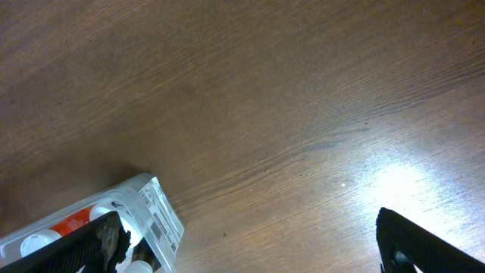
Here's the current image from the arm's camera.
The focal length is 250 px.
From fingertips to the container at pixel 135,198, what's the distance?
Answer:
around 21.8 centimeters
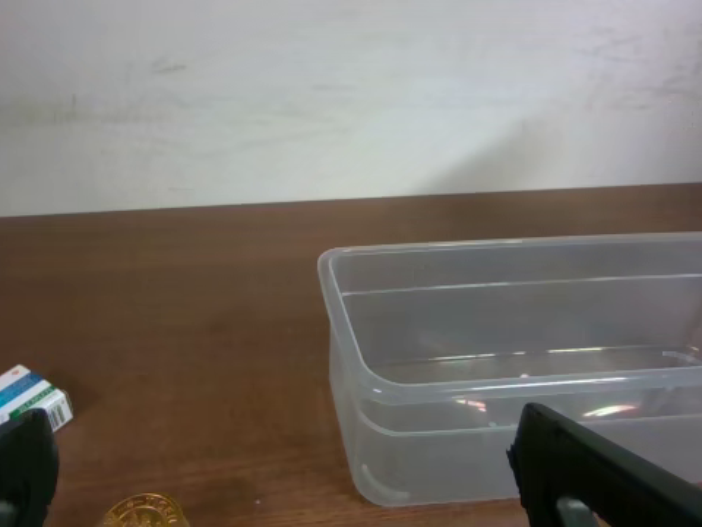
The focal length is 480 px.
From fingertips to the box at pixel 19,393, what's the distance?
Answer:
around 27.3 centimeters
